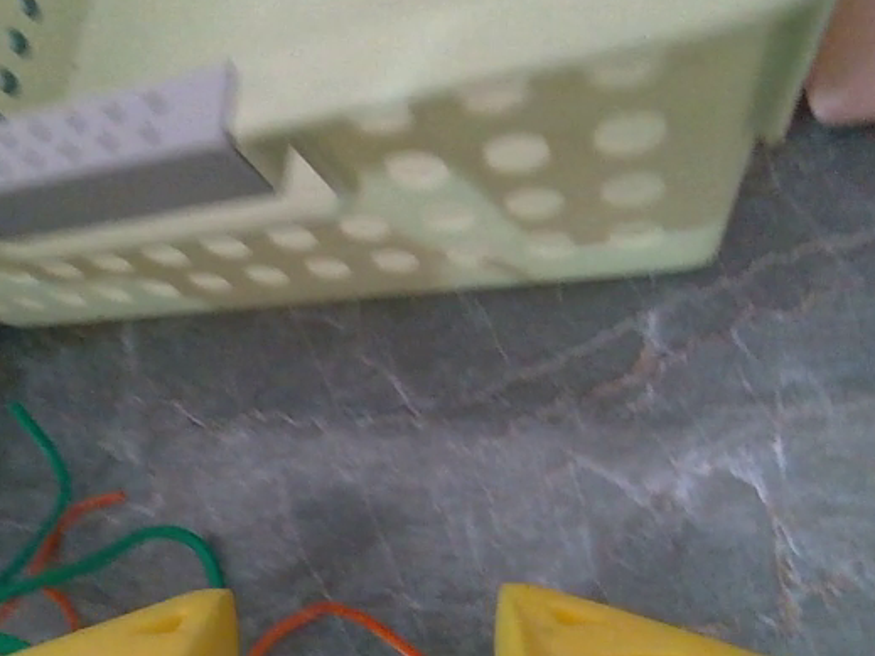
Considering only the image's vertical axis, the way the green basket near [489, 188] lies from the pink basket near [852, 69] is down.
Relative to the gripper, the pink basket near [852, 69] is on the right.
From the green basket near [489, 188], the jaws are off to the left as seen in the photo.
